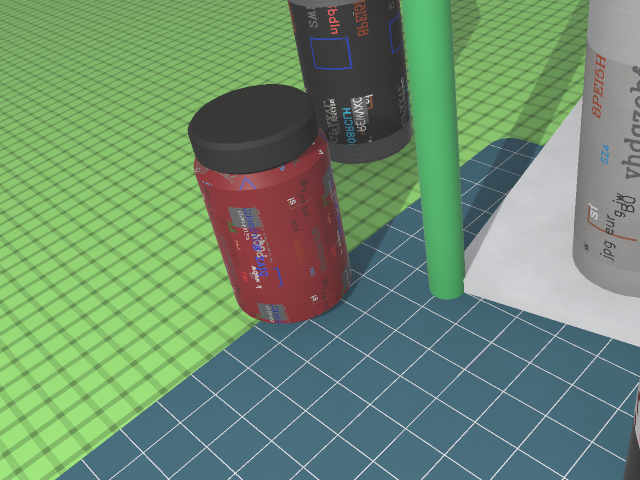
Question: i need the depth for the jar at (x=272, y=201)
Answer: Roughly 295 mm

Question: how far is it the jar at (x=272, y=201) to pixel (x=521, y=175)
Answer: Roughly 184 mm

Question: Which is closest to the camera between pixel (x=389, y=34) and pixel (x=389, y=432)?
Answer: Pixel (x=389, y=432)

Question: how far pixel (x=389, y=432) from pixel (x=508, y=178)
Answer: Roughly 190 mm

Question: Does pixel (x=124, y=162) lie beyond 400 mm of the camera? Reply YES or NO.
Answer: YES

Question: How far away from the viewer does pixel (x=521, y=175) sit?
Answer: Roughly 413 mm

